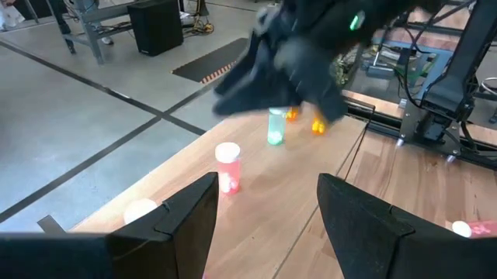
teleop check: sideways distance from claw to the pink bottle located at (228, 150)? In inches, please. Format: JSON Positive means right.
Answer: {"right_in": -1.3}
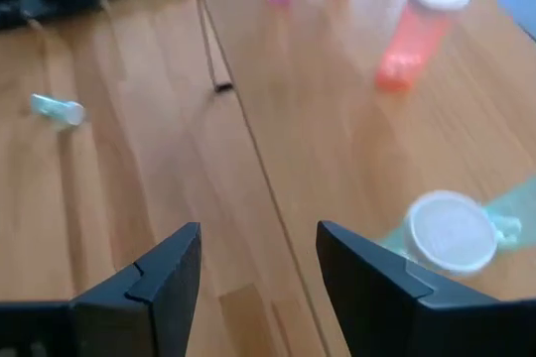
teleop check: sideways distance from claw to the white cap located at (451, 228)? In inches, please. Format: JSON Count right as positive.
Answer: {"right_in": 3.3}
